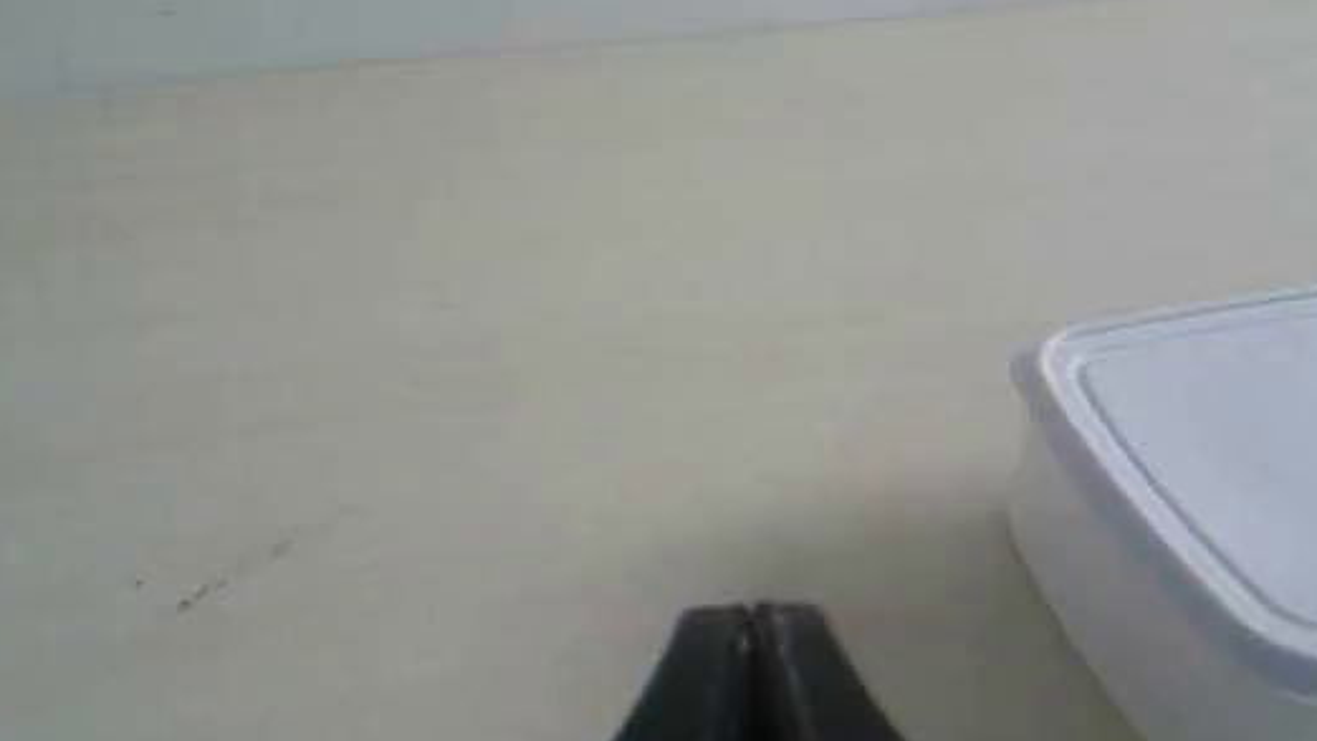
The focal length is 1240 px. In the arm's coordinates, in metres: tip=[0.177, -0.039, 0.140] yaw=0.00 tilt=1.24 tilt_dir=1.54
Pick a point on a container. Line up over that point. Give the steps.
Container: at (1310, 522)
Spot straight below the gripper: below the image
Offset right in the image ≈ 0.143 m
Offset up in the image ≈ 0.134 m
Image right, in the arm's axes = (cos(yaw), sin(yaw)) = (cos(0.00), sin(0.00)) = (1.000, 0.000)
Image up, in the arm's axes = (-sin(yaw), cos(yaw)) = (0.000, 1.000)
Move = offset right × image right + offset up × image up = 0.143 × (1.000, 0.000) + 0.134 × (0.000, 1.000) = (0.143, 0.134) m
Target = tip + move = (0.177, -0.039) + (0.143, 0.134) = (0.320, 0.095) m
Length of the move = √(0.143² + 0.134²) = 0.196 m
Lined up to begin with (within 0.02 m)? 0.196 ≥ 0.02, so no
